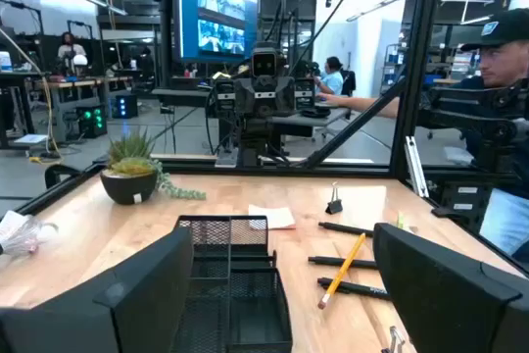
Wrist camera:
Query: Which sideways move, left or right, lines the gripper up with the organizer @ <234, 318>?
Result: left
Query: Going by the image alone, is the organizer @ <234, 318> on the right or the left of the pencil @ <332, 288>?
Result: left
Query: Would a 12 centimeters forward shift leave the gripper's fingertips beyond the pencil @ <332, 288>?
Result: no
